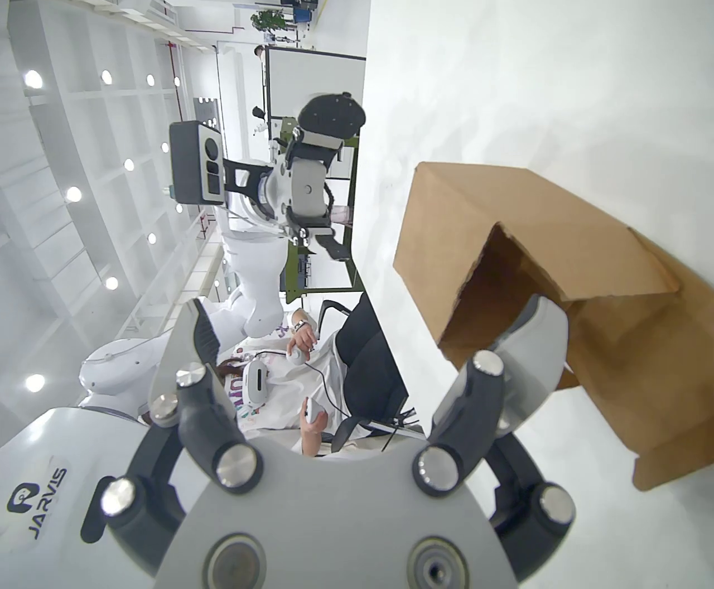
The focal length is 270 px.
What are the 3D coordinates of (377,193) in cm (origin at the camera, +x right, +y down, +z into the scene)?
(4.2, -15.1, 47.2)

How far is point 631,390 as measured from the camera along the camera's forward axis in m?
0.119

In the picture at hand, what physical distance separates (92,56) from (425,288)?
20.304 feet

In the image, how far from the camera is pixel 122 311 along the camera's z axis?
14.447 ft

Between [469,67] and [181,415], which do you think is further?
[469,67]

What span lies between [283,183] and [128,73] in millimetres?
6439

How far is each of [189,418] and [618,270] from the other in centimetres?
15.1

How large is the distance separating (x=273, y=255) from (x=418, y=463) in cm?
43.1

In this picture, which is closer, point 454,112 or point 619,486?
point 619,486

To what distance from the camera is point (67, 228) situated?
3.605 meters

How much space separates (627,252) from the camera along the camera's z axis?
0.105 metres

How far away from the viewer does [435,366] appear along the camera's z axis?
0.322m

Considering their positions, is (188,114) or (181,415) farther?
(188,114)

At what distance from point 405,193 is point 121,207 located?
5.739 meters

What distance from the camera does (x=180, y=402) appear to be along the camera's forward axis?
70mm

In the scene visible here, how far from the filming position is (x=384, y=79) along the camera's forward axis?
15.58 inches

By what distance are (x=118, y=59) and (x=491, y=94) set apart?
6.459 meters

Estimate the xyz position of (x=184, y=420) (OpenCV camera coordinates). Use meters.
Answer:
(-0.043, 0.037, 0.065)

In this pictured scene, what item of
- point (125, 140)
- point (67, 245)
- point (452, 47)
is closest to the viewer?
point (452, 47)

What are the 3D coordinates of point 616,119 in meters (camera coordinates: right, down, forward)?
(0.132, -0.080, 0.122)

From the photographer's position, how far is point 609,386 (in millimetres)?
128

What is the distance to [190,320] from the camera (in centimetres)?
9.5

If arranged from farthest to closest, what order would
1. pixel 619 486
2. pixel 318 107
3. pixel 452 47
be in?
pixel 452 47, pixel 318 107, pixel 619 486
